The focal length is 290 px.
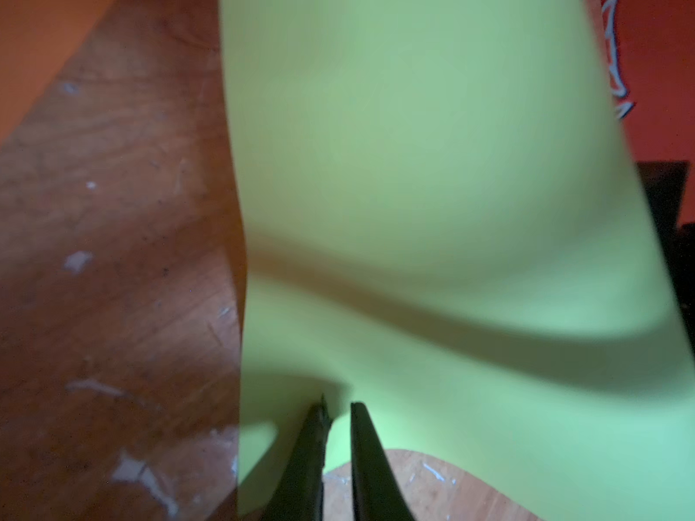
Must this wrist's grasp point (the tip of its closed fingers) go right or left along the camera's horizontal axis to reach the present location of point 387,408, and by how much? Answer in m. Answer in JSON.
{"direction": "right", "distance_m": 0.020}

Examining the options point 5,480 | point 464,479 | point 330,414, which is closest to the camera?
point 5,480

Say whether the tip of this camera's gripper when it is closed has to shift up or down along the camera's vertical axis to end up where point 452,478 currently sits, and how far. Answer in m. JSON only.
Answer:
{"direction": "down", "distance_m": 0.052}

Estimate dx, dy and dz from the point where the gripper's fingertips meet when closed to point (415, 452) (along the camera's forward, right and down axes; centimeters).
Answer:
(3.4, 3.4, 2.9)

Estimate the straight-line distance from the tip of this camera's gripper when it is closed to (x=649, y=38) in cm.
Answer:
58.6

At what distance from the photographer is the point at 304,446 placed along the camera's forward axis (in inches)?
2.95

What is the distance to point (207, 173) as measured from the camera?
0.075 metres

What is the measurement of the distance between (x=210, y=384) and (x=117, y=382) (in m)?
0.021

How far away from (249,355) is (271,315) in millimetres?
12

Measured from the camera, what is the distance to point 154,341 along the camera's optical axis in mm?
68

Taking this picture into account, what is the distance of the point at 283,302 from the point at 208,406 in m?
0.032

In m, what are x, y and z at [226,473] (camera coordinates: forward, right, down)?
(0.080, -0.034, 0.055)

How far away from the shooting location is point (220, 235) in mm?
78

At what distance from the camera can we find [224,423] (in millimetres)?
79

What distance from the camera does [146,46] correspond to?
0.215 ft

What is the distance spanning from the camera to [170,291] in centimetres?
7.0

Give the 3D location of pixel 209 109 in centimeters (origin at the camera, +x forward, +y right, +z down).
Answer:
(7.5, -3.7, -3.8)

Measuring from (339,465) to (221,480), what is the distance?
4.1 centimetres

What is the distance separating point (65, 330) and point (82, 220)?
0.072 feet

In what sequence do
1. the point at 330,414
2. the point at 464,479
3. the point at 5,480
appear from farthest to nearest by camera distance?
the point at 464,479
the point at 330,414
the point at 5,480

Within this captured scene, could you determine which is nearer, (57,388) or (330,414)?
(57,388)

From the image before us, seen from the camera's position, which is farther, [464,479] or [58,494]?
[464,479]

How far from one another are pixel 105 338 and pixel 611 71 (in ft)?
2.024

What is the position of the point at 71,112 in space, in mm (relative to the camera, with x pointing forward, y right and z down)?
(58, -59, -29)

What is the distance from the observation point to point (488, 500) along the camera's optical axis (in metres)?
0.172

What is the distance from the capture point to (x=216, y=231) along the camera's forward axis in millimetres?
77
